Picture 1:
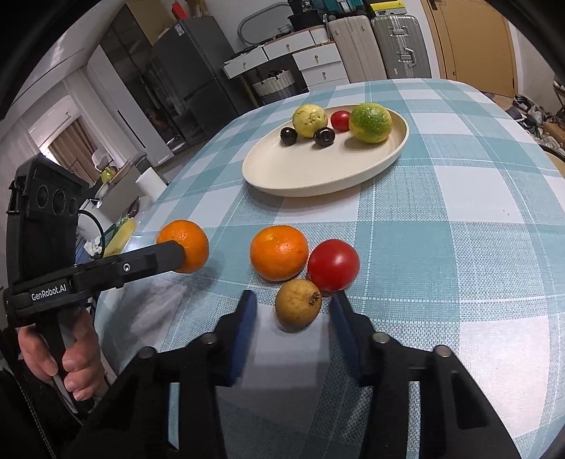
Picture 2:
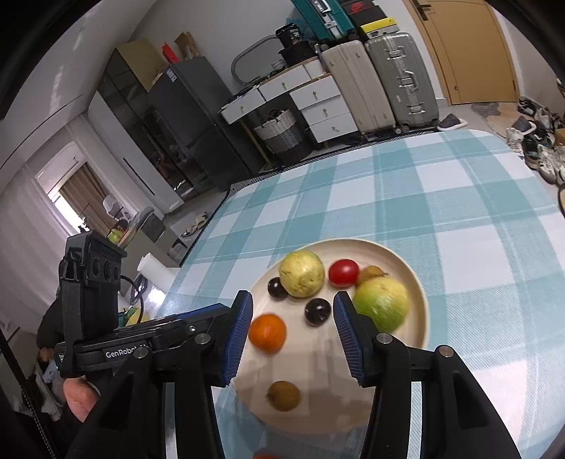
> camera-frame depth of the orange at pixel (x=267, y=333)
Roughly 188 mm.
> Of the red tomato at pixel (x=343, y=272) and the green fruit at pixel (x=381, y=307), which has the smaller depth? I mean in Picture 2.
Pretty sure it's the green fruit.
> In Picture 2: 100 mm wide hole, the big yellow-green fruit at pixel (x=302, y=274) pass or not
yes
